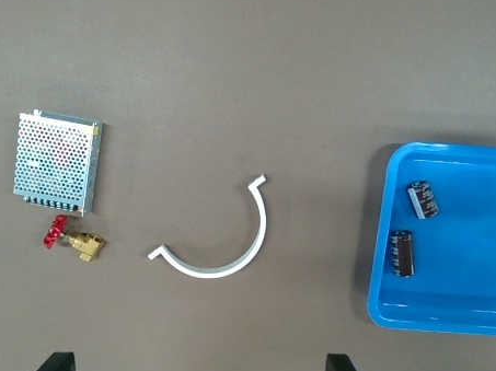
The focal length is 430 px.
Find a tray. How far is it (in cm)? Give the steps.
Position in the image: (482, 280)
Edge pixels: (469, 333), (482, 146)
Span in pixels = √((482 - 469)² + (333 - 146)²) = 187 px
Physical span ≈ 26.5 cm
Depth = focal length × physical span / span in pixels = 430 × 26.5 / 187 = 60.9 cm
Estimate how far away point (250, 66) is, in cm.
56.8
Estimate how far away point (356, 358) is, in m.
0.647
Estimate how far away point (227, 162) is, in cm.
59.4
